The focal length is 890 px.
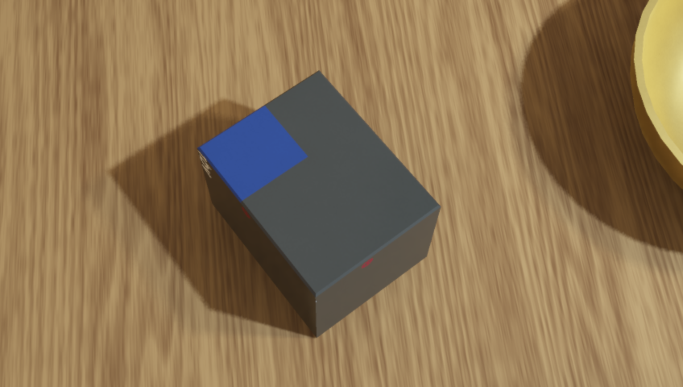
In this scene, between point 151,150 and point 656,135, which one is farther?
point 151,150

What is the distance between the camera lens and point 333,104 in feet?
1.05

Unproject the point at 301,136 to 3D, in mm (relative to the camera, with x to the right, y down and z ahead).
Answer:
(-14, -20, 314)

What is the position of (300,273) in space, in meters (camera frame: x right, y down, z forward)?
(-0.014, 0.026, 0.292)

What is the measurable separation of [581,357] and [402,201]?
94 mm

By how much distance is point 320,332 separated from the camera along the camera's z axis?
0.33 metres

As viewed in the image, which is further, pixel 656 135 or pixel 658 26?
pixel 658 26

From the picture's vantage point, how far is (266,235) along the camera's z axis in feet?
0.98

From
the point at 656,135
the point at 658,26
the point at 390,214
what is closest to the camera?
the point at 390,214

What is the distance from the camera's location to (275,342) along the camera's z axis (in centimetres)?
33.2

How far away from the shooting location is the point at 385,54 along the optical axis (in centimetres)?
38.7

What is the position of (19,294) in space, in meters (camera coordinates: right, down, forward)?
(-0.122, 0.038, 0.338)

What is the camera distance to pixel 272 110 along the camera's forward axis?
0.32 metres

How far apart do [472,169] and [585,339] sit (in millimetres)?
81

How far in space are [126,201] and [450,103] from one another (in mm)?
140

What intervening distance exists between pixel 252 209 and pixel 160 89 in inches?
4.01

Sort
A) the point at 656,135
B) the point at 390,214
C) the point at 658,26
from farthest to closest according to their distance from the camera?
the point at 658,26 → the point at 656,135 → the point at 390,214

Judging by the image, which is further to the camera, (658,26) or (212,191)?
(658,26)

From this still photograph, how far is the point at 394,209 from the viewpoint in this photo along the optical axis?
303 millimetres

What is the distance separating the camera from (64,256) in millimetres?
345

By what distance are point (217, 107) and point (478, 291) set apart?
0.13 meters

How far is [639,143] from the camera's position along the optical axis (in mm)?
371
